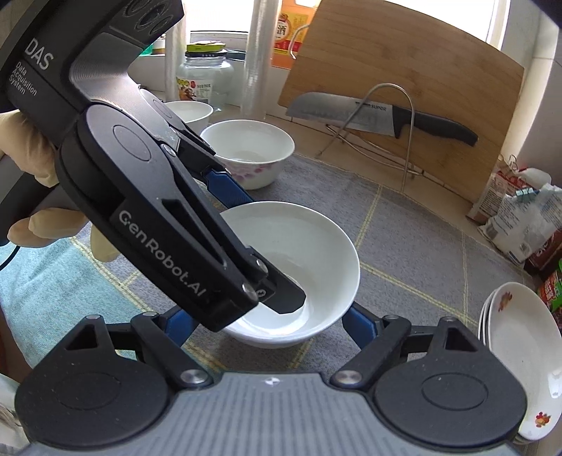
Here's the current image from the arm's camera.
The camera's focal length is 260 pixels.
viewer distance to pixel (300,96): 0.373 meters
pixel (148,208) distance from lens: 0.061 meters
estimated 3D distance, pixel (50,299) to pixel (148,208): 0.211 meters
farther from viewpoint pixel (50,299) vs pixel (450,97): Pixel (450,97)
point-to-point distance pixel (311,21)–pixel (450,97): 0.256 meters
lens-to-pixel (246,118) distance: 0.449 meters
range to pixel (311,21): 0.322 meters
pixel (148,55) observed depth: 0.546 meters
